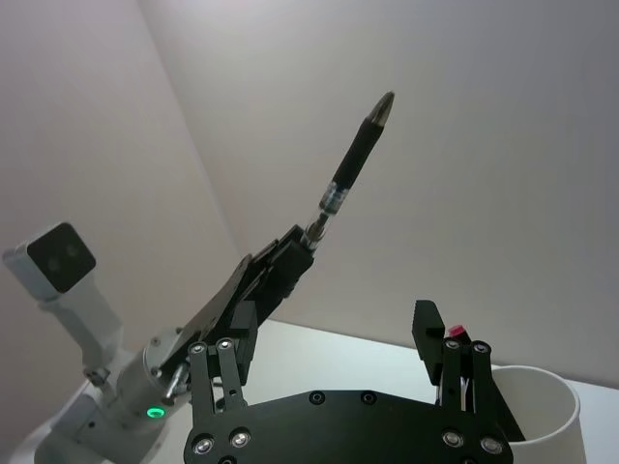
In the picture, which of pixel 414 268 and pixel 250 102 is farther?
pixel 250 102

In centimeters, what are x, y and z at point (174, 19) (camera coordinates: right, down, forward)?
(-29.6, -46.0, 81.6)

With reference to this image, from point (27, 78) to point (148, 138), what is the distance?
0.772 feet

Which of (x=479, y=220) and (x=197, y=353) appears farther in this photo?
(x=479, y=220)

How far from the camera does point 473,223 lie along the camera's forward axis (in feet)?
1.513

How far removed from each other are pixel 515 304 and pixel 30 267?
48.4cm

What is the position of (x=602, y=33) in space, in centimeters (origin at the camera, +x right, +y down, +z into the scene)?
(23.6, -16.2, 30.7)

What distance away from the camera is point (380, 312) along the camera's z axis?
0.663 metres

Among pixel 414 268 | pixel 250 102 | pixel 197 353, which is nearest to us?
pixel 197 353

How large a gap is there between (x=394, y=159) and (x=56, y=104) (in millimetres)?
672

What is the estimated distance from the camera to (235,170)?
0.870 meters

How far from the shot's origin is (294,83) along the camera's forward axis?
0.612m

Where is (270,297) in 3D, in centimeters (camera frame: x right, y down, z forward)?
(-2.4, 3.9, 22.5)

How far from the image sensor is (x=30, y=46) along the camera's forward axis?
2.360ft

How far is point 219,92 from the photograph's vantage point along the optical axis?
79.1 centimetres

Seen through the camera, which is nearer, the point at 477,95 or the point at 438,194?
the point at 477,95

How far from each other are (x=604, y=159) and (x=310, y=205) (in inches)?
17.71

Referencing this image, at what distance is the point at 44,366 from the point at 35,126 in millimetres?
446

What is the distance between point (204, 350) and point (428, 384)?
0.456 meters

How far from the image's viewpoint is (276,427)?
114 mm

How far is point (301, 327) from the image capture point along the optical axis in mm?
898

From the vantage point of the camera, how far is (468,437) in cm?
10.2

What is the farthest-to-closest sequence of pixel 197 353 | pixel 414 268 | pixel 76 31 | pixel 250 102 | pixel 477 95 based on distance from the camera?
pixel 76 31 > pixel 250 102 > pixel 414 268 > pixel 477 95 > pixel 197 353
